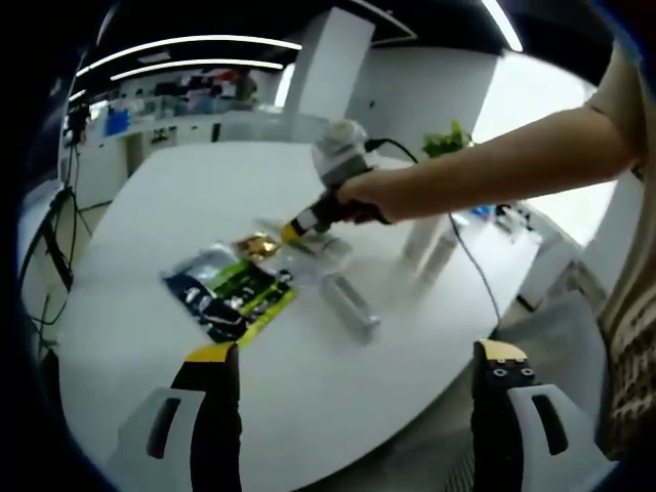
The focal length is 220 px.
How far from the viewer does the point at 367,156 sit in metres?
0.243

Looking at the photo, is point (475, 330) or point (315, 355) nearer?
point (315, 355)

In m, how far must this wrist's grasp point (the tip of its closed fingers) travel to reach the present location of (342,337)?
0.117

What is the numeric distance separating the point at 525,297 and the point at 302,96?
3.403 meters

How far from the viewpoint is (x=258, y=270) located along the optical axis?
0.274 metres

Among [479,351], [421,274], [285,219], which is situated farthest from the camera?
[285,219]

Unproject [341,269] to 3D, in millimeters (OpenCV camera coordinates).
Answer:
(-10, 25, 330)

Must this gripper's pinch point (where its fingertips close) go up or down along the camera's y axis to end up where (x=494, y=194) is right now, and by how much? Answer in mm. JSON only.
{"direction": "up", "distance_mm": 105}

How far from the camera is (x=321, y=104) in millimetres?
2275

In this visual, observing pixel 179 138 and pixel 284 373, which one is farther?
pixel 179 138

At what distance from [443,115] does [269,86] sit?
3747mm

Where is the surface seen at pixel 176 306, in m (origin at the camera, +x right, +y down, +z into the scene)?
(-0.200, 0.063, 0.188)

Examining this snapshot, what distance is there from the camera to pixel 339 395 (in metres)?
0.176

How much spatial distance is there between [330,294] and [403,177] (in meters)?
0.170

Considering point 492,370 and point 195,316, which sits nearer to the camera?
point 492,370

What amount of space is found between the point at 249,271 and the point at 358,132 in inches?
8.79

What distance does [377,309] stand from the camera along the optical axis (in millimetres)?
283

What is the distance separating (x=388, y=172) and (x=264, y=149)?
816 millimetres

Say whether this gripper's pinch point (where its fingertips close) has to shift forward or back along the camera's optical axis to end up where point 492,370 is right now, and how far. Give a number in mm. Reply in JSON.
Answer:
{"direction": "back", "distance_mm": 57}

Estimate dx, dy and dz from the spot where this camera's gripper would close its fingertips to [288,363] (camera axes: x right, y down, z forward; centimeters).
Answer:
(-5.7, 5.9, 6.6)

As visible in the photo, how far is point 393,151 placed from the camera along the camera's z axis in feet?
8.945

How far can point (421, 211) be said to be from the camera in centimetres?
20.9

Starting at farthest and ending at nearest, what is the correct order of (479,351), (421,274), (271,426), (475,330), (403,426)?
1. (421,274)
2. (475,330)
3. (403,426)
4. (271,426)
5. (479,351)

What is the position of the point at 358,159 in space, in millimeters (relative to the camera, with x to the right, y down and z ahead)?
(11, -108, 237)

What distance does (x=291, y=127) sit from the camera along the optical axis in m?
1.667

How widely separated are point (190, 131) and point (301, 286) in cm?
222.7

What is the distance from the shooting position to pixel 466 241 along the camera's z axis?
1.884ft
